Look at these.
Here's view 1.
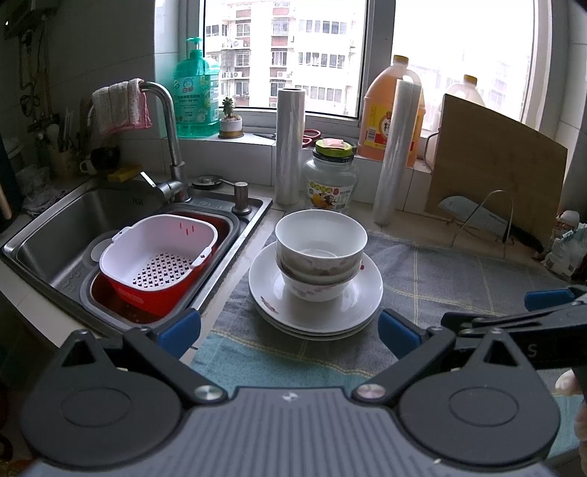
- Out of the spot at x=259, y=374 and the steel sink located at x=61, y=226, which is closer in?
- the spot at x=259, y=374
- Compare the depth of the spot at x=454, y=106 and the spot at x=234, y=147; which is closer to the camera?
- the spot at x=454, y=106
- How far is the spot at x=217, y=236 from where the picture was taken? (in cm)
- 52.6 centimetres
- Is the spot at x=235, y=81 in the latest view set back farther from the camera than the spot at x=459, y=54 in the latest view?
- yes
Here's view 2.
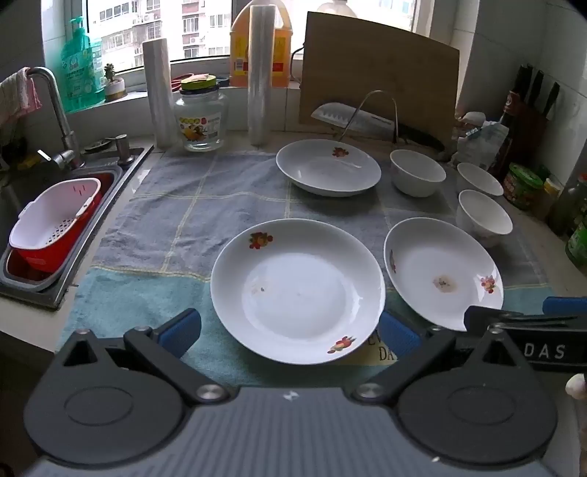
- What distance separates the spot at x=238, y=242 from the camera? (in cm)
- 31.0 centimetres
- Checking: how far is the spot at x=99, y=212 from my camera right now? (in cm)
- 36.7 centimetres
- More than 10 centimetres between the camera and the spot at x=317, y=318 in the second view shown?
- yes
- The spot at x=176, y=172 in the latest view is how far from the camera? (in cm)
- 46.1 centimetres
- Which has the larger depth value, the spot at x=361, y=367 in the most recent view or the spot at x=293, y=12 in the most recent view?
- the spot at x=293, y=12 in the most recent view
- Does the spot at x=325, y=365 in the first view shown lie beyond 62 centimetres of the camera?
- no
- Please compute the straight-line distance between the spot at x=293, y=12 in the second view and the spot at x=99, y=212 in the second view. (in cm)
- 58.0 centimetres
